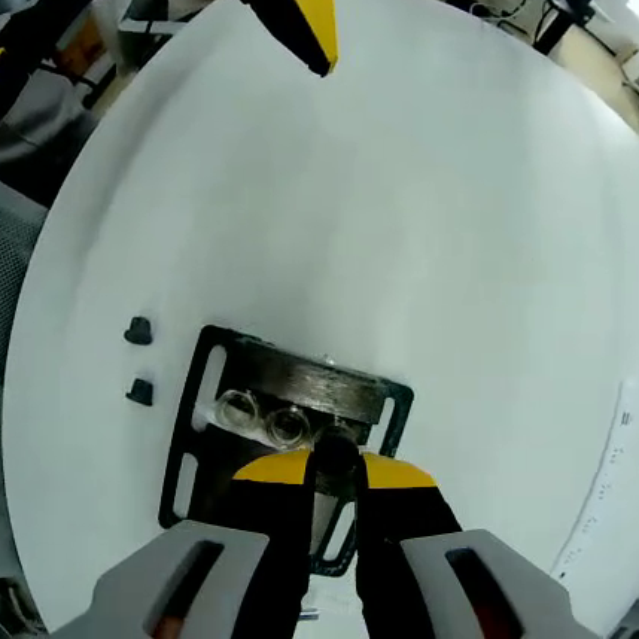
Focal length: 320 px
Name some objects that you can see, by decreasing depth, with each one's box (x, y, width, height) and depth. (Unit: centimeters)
1. black rubber stopper: [124, 316, 29, 30]; 17.1 cm
2. black rubber stopper: [125, 378, 28, 29]; 16.8 cm
3. black plastic tray: [159, 326, 255, 250]; 14.6 cm
4. black rubber stopper: [314, 426, 46, 52]; 11.6 cm

